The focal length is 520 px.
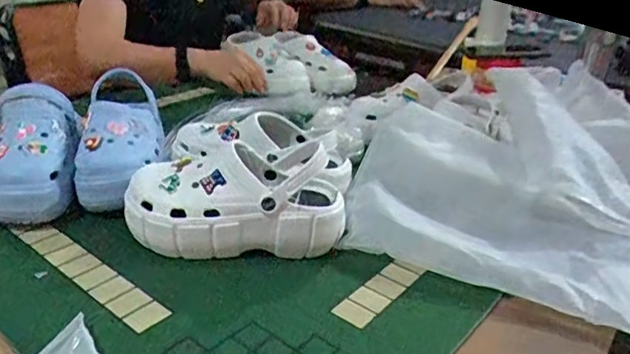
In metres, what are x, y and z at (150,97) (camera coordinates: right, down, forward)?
(-0.257, -0.124, 0.815)

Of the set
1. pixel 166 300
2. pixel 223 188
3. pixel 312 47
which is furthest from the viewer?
pixel 312 47

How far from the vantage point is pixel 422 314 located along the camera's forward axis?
0.57 meters

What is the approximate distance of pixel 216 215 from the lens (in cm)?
59.7

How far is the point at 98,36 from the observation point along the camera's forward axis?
3.792 ft

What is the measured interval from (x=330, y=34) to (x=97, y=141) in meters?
1.23

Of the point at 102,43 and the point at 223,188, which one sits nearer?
the point at 223,188

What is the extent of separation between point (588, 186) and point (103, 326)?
61.0 cm

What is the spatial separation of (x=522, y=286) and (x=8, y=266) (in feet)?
1.91

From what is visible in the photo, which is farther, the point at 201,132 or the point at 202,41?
the point at 202,41

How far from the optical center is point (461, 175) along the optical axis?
2.447 ft

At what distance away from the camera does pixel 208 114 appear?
1020 millimetres

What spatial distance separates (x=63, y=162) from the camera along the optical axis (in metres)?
0.68

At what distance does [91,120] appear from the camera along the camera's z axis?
716mm

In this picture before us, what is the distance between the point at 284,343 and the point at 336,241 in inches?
6.45

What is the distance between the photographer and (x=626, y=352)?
687 mm

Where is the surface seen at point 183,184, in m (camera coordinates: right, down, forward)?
(-0.155, 0.009, 0.613)

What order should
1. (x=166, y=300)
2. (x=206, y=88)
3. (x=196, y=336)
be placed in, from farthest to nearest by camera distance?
(x=206, y=88) > (x=166, y=300) > (x=196, y=336)

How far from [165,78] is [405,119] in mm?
572

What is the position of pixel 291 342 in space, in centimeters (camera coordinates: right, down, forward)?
(-2.3, 16.1, 50.7)

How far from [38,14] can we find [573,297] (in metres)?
1.44

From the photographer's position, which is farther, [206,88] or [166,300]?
[206,88]

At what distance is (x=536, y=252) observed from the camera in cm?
66.4
